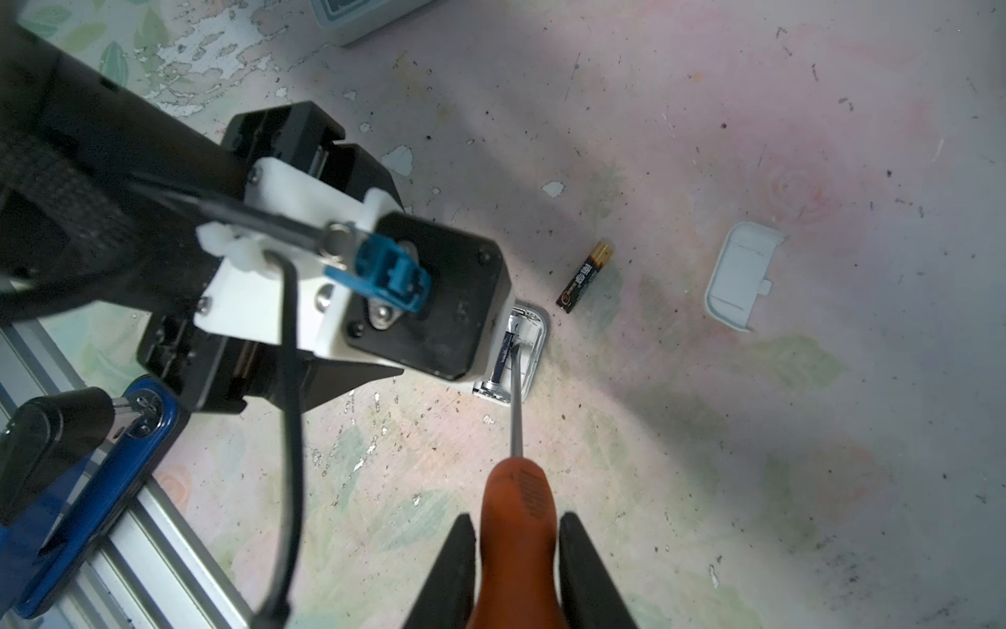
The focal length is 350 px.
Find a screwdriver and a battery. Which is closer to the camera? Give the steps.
Screwdriver: pixel (518, 601), depth ≈ 6.8 cm
Battery: pixel (602, 252), depth ≈ 20.7 cm
Compare the depths: 6.8 < 20.7
Answer: screwdriver
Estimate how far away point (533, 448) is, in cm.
21.2
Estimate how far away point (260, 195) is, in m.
0.108
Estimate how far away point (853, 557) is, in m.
0.195
